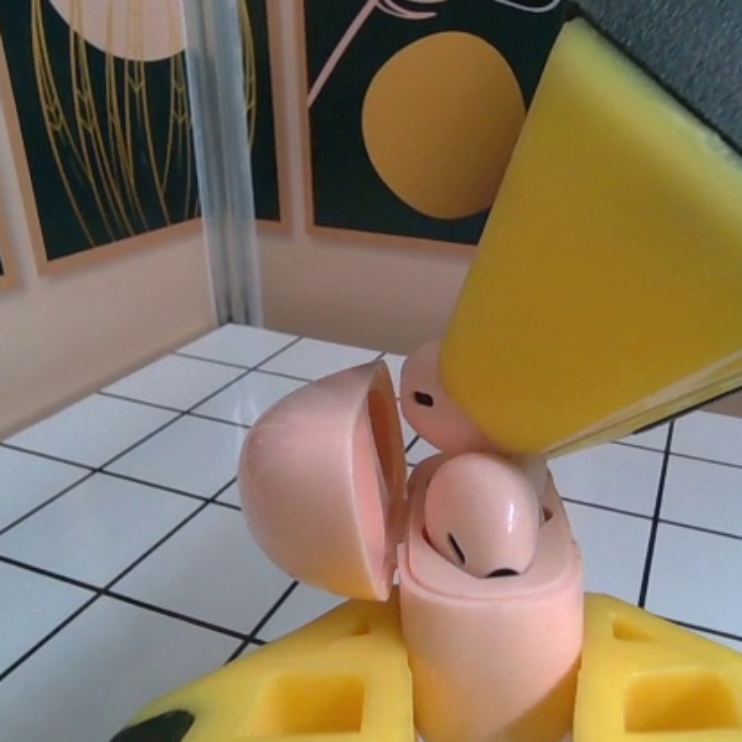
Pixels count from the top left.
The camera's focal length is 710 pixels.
Operator: Which direction, right or left, must x grow across the image so that the earbud located at x=482, y=507 gets a larger x than the lid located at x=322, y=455? Return JSON.
Robot: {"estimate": "right"}
Operator: When pixel columns are numbered from the left, which object has the smaller column index, the lid or the earbud located at x=482, y=507? Return JSON.
Robot: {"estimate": "the lid"}
